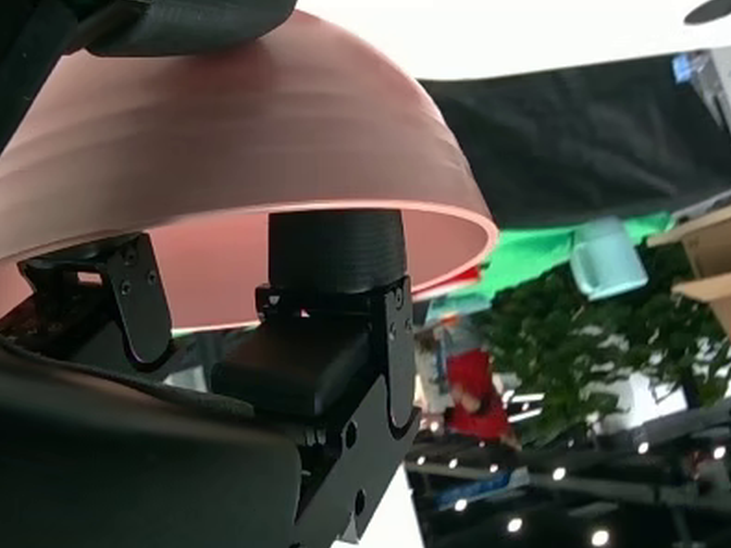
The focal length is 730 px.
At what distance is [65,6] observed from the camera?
3.18 inches

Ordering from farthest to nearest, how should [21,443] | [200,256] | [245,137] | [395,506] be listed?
[395,506]
[200,256]
[245,137]
[21,443]

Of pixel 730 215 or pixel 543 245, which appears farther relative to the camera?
pixel 730 215

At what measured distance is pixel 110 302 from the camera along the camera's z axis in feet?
0.402

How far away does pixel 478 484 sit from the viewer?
236.08 inches

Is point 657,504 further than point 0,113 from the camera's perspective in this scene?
Yes

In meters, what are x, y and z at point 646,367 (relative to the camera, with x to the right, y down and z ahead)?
(1.469, 0.488, 3.936)

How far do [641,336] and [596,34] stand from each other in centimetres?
347.3

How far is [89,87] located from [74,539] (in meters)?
0.080

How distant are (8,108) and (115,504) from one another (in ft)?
0.141

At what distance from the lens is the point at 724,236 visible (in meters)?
1.992

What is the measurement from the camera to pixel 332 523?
112mm

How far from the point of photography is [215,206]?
108 millimetres

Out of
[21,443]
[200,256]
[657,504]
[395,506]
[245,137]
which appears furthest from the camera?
[657,504]

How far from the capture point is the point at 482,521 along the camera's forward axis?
566.6 cm

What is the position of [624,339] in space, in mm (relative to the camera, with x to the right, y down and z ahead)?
(1328, 336, 3857)

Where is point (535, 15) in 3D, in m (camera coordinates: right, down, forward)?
(0.124, -0.190, 0.537)

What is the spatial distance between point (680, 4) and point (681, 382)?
3.745 metres

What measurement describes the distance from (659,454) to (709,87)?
4.955 metres

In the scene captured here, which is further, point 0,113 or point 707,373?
point 707,373

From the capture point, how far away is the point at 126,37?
9.2 cm

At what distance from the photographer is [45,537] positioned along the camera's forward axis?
0.198 feet
